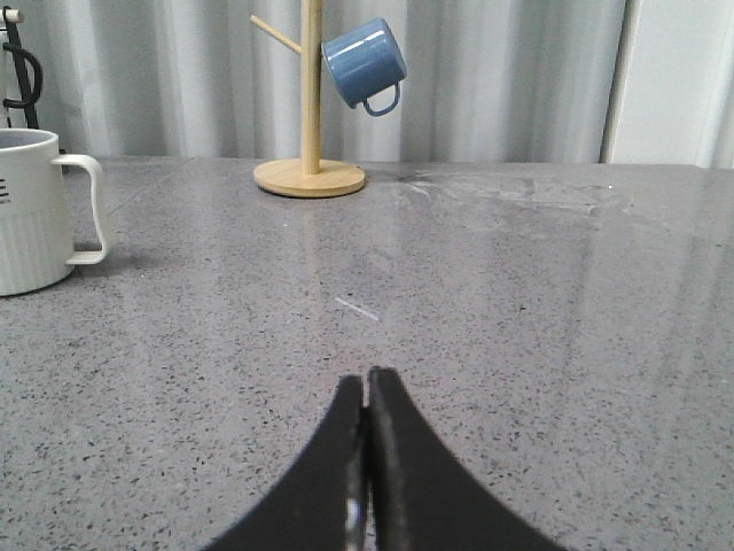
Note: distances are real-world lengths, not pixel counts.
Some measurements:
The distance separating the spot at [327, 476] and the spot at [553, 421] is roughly 21.3 cm.
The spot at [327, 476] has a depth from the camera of 7.6 cm.
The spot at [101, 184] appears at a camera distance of 38.8 cm.
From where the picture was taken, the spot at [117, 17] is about 71.5 cm away.
